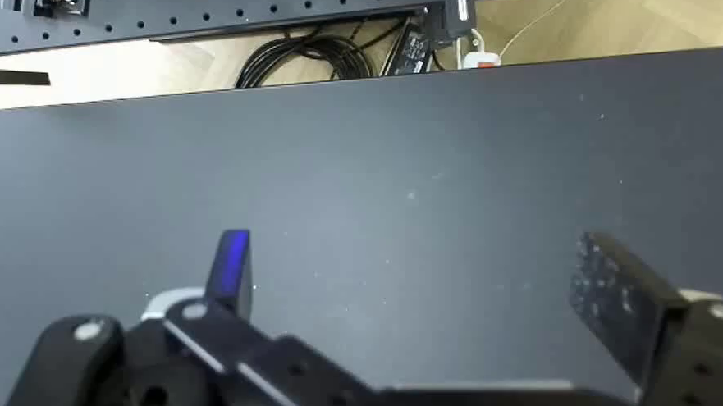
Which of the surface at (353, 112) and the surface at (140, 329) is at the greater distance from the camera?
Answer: The surface at (353, 112).
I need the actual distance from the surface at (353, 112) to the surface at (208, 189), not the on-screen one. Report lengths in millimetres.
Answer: 170mm.
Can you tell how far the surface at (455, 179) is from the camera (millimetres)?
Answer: 611mm.
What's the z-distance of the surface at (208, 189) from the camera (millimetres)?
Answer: 616mm.
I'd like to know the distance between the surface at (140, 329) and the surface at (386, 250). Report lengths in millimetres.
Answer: 518mm.
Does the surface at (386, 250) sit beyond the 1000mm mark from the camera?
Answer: Nope.
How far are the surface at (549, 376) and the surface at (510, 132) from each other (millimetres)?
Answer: 262mm.
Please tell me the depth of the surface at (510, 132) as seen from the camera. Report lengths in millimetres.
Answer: 601mm.
